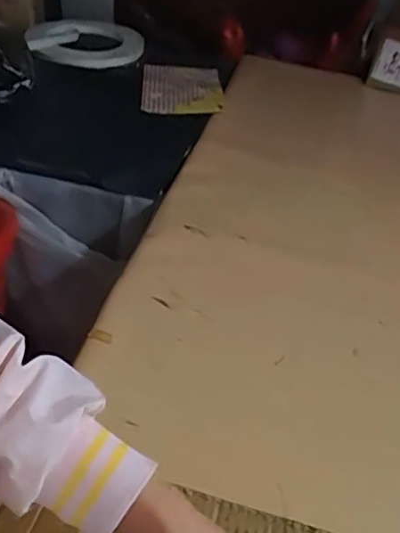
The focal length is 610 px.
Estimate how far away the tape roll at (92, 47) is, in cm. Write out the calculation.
Edges: (25, 38), (144, 50)
True size ≈ 26.1 cm
Apparent size = √((144 - 25)² + (50 - 38)²) = 120 px
Depth = focal length × true size / apparent size = 610 × 26.1 / 120 = 132.7 cm
